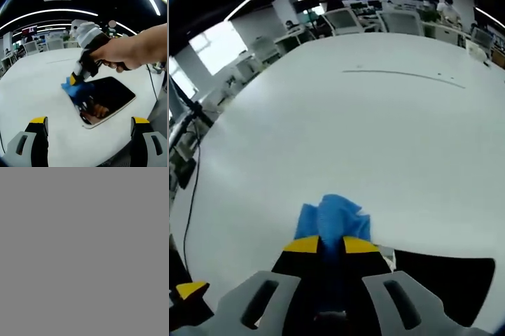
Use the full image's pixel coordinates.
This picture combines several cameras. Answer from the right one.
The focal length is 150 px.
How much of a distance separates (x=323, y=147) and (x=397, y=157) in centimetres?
9.5

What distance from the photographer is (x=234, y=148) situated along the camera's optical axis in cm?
25.6

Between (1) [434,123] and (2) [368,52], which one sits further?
(2) [368,52]

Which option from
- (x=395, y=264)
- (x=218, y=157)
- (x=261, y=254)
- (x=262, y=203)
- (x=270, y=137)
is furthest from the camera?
(x=218, y=157)

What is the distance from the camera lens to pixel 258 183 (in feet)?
0.625

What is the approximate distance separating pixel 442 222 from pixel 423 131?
0.381 feet

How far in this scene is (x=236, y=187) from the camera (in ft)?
0.648

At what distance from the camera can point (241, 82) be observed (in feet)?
10.231

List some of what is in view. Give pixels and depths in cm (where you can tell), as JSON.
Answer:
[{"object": "mirror", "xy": [448, 283]}, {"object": "blue cloth", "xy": [333, 218], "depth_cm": 10.9}]

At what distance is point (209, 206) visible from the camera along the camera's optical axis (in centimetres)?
19.5

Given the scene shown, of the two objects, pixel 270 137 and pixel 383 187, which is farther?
pixel 270 137

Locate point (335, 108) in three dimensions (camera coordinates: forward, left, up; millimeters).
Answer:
(229, 0, 97)

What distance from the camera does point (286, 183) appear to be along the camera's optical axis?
0.587 feet

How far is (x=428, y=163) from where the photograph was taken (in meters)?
0.148

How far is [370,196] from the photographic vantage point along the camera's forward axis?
0.147m

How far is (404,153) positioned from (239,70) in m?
4.530

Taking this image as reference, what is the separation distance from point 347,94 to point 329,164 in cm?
15.0

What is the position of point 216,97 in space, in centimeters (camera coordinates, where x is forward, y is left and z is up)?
(297.3, 356.1, 219.2)
